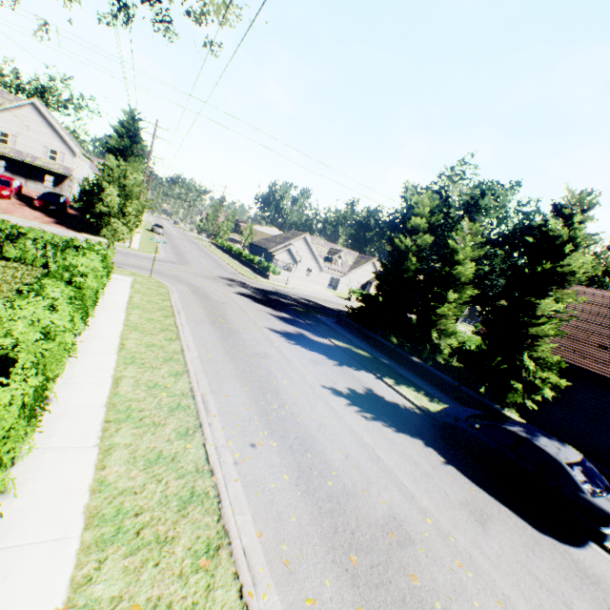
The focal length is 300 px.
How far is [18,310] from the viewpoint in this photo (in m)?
6.17

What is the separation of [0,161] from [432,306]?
5862cm

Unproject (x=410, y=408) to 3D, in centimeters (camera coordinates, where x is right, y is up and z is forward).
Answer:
(422, -415, 1223)

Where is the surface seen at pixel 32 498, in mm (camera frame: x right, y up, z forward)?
(-3868, -2757, 4336)

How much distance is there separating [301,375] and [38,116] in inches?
2044

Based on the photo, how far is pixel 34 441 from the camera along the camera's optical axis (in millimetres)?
5250

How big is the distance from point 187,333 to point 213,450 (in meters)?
7.16

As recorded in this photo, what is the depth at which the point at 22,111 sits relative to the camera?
128ft

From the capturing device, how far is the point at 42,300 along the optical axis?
7078 mm

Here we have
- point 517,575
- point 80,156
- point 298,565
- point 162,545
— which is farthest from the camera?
point 80,156

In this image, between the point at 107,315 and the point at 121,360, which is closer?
the point at 121,360

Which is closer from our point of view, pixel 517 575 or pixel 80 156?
pixel 517 575

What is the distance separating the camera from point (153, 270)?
22562 millimetres

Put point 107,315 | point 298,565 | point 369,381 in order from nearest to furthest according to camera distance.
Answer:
1. point 298,565
2. point 107,315
3. point 369,381

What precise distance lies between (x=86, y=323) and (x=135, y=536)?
7.10 meters

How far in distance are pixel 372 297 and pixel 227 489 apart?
17.4 metres

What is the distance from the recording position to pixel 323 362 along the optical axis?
14312mm

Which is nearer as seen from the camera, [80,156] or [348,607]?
[348,607]

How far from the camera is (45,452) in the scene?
5.12 metres

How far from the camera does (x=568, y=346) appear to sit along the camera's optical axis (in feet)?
49.8

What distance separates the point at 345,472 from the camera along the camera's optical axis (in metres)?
7.17

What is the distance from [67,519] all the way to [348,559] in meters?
4.28

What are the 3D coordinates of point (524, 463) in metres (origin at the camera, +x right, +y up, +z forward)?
(5.96, -4.30, 8.27)
